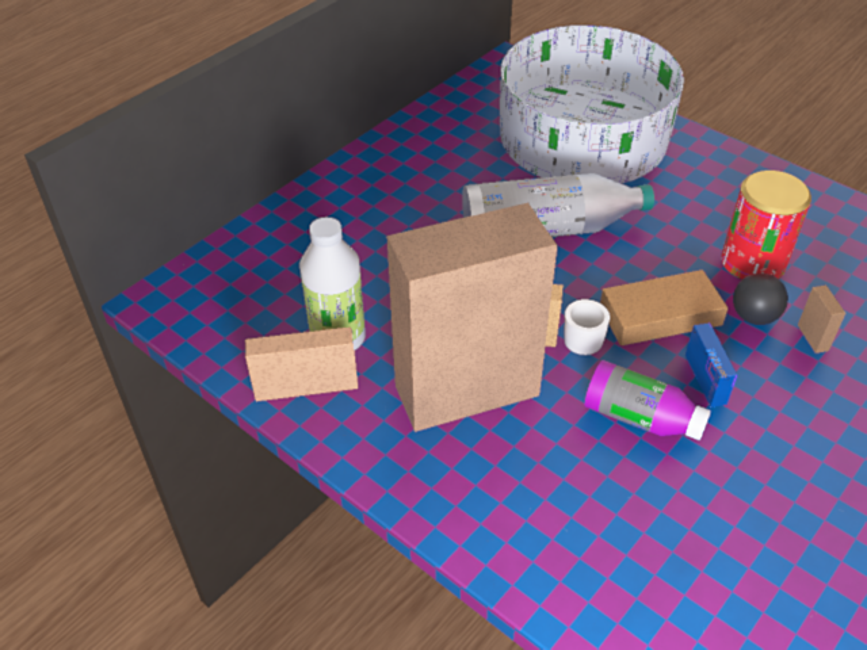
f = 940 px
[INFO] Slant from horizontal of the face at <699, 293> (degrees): 0
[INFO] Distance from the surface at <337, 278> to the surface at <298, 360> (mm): 90
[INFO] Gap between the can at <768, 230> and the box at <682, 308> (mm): 44
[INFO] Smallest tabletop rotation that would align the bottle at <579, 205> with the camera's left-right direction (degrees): 8
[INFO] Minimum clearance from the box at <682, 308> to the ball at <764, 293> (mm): 11
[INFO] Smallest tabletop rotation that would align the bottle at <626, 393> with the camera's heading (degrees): 62
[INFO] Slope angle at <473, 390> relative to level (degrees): 90
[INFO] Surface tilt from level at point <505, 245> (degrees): 0
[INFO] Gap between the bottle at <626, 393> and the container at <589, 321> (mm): 38
